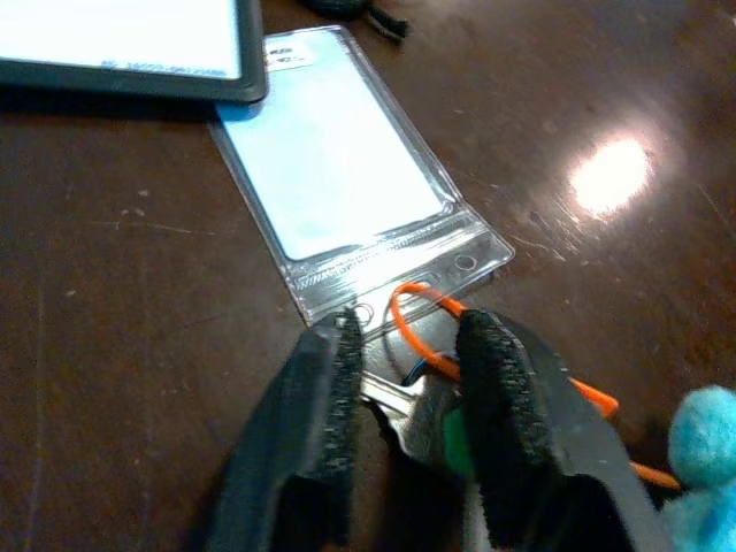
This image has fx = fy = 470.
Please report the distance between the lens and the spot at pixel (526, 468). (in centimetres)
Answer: 6.8 cm
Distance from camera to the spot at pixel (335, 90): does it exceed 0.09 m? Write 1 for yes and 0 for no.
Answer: 1
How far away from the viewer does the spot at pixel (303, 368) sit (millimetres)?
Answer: 83 mm
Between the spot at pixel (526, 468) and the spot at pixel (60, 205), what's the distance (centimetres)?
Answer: 12.1 cm
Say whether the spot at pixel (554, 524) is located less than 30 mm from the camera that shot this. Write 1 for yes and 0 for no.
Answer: 0
